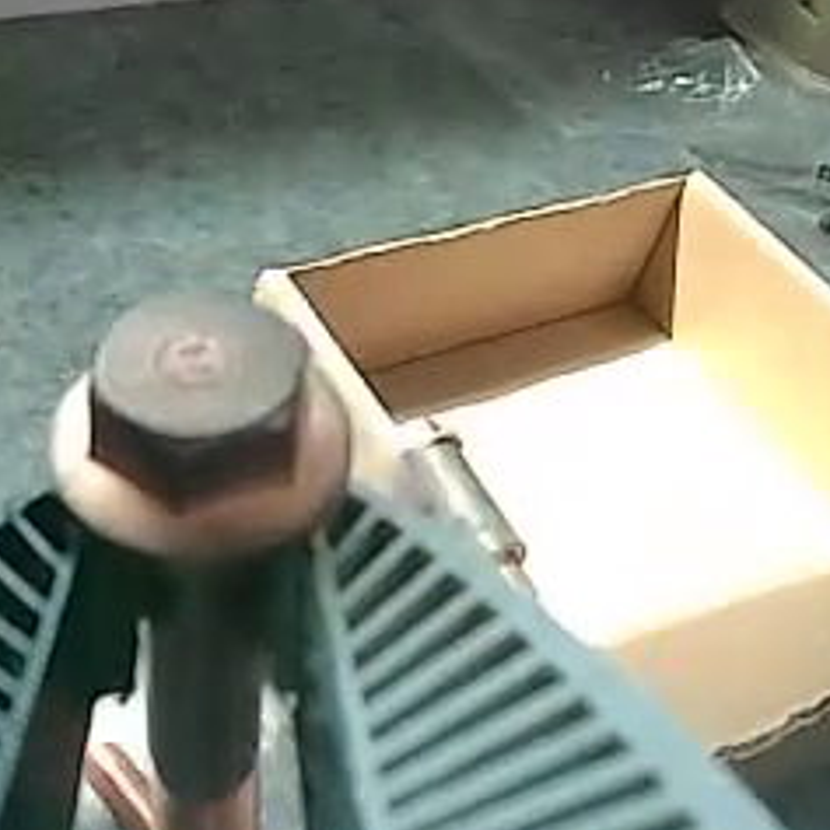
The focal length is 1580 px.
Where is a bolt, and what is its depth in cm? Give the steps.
Location: (201, 376)
Opposite edges: (181, 506), (208, 294)
Apparent span = √((208 - 181)² + (506 - 294)²) = 214 px
True span ≈ 1.7 cm
Distance from the camera = focal length · true span / apparent span = 1580 · 1.7 / 214 = 12.6 cm
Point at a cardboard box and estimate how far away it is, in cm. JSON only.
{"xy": [754, 509], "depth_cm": 42.9}
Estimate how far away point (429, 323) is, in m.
0.442
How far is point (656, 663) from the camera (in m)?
0.382
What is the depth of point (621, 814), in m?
0.086
